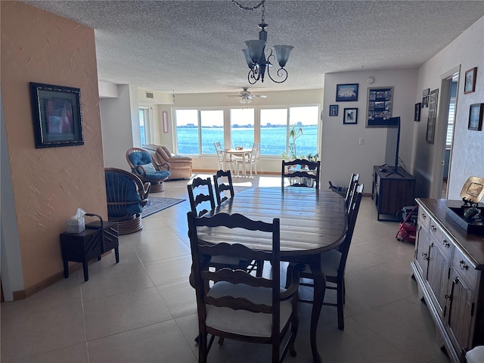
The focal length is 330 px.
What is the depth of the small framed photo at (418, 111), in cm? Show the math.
Endpoints: (418, 102), (417, 121)
Real span ≈ 32.5 cm
Apparent span = √((418 - 417)² + (121 - 102)²) = 19 px
Depth = focal length × real span / apparent span = 330 × 32.5 / 19 = 564.5 cm
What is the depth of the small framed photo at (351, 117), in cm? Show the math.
Endpoints: (350, 107), (350, 124)
Real span ≈ 30.7 cm
Apparent span = 124 - 107 = 17 px
Depth = focal length × real span / apparent span = 330 × 30.7 / 17 = 595.9 cm
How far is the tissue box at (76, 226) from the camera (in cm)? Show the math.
Endpoints: (65, 225), (85, 225)
Real span ≈ 17.5 cm
Apparent span = 85 - 65 = 20 px
Depth = focal length × real span / apparent span = 330 × 17.5 / 20 = 288.8 cm
